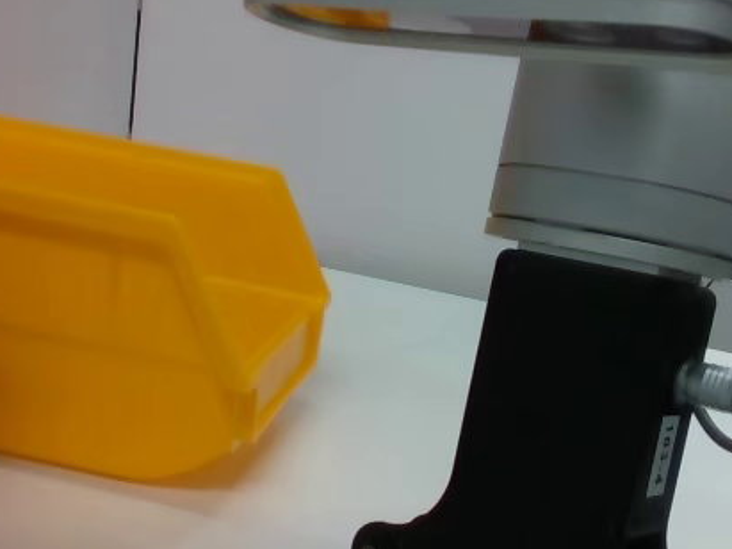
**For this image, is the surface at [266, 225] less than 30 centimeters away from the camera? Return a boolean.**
False

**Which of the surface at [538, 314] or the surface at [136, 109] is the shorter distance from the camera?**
surface at [538, 314]

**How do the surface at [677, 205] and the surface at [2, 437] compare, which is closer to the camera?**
surface at [677, 205]

